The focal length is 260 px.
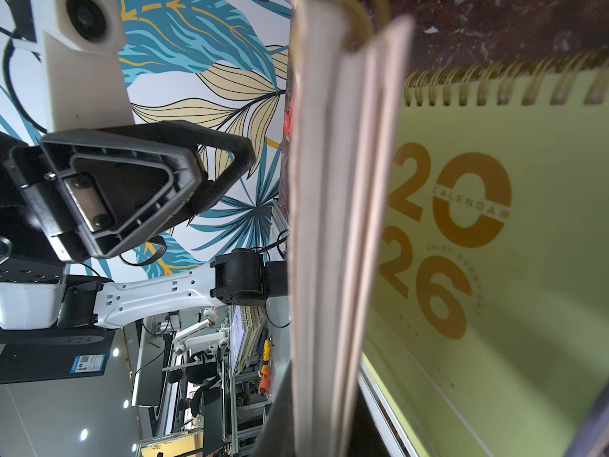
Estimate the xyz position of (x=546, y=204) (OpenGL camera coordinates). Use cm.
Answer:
(7.8, 0.7, -7.8)

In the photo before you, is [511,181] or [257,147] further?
[257,147]

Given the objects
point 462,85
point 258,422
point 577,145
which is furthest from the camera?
point 258,422

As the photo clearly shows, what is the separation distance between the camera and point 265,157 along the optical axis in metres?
0.712

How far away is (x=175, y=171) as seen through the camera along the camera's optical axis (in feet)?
0.425

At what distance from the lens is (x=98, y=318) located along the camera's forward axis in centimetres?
42.4

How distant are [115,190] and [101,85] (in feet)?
0.219

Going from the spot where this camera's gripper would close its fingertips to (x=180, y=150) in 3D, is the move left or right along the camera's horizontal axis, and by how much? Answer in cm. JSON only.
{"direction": "left", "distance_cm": 6.5}

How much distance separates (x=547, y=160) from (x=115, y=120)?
22.6 centimetres

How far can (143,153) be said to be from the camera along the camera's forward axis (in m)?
0.132

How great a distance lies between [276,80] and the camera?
64.5 centimetres

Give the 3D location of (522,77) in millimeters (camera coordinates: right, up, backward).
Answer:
(74, 47, -82)

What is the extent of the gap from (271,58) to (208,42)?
0.143 meters

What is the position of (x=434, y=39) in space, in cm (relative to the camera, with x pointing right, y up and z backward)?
(9.7, 13.1, -18.4)

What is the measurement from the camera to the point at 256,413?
222.6cm

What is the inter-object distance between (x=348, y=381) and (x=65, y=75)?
0.201 meters

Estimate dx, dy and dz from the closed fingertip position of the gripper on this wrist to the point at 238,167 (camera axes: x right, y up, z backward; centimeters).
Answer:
(-4.9, 8.6, -7.4)

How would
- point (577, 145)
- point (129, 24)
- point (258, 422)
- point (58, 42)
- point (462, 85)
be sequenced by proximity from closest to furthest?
point (577, 145) < point (462, 85) < point (58, 42) < point (129, 24) < point (258, 422)

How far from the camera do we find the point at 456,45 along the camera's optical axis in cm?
16.7

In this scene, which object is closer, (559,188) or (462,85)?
(559,188)

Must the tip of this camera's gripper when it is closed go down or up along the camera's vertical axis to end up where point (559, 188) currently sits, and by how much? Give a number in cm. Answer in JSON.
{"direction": "up", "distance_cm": 6.1}

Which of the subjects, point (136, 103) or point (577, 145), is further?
point (136, 103)

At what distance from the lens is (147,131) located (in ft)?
0.584

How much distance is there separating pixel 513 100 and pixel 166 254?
31.69 inches

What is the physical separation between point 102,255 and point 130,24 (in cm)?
59.9

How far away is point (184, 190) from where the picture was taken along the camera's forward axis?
131 mm

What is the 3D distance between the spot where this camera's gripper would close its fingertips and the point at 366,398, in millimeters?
27
